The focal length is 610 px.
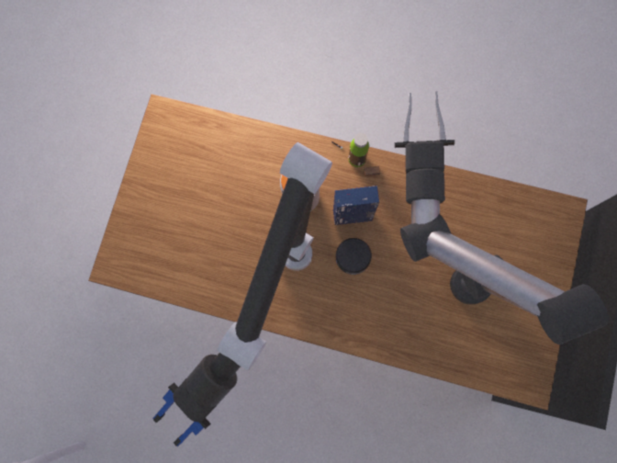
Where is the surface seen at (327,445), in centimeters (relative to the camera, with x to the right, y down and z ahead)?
(6.0, 68.8, 197.6)

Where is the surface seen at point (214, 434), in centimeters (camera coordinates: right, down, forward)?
(-30.8, 66.5, 198.7)

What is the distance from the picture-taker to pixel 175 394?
3.601ft

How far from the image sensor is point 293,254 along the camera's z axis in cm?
129.1

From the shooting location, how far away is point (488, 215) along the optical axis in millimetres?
1498

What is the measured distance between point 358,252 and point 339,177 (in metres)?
0.201

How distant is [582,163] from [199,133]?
53.44 inches

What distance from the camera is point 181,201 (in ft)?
4.979

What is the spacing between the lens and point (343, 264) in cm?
144.4

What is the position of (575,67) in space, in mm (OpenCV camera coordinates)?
(946, -582, 2221)

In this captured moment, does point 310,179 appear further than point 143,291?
No

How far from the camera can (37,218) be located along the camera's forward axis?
7.031ft

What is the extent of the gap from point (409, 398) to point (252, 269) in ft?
2.725

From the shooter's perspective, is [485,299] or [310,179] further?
[485,299]

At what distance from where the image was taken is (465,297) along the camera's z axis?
1.425 meters

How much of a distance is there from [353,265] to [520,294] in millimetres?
488

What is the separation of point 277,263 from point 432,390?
1.204 m

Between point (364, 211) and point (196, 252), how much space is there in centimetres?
42.7

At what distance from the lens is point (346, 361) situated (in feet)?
6.654

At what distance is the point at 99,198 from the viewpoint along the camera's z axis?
2.153 meters
